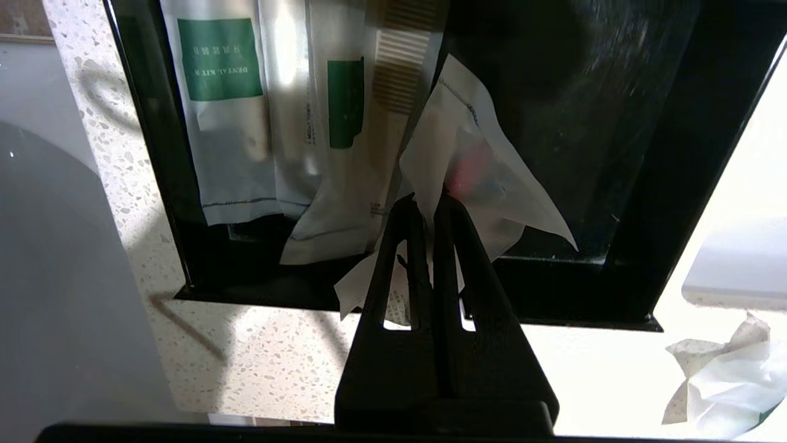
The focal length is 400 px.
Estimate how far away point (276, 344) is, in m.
0.261
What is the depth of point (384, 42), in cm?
15.1
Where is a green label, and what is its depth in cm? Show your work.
Location: (221, 61)
Opposite edges: (183, 62), (255, 53)
Apparent size = sqrt((255 - 183)^2 + (62 - 53)^2) = 73 px
Real size: about 2.6 cm
Distance = focal length * real size / apparent size = 400 * 2.6 / 73 = 14.2 cm
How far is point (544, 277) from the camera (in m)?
0.195
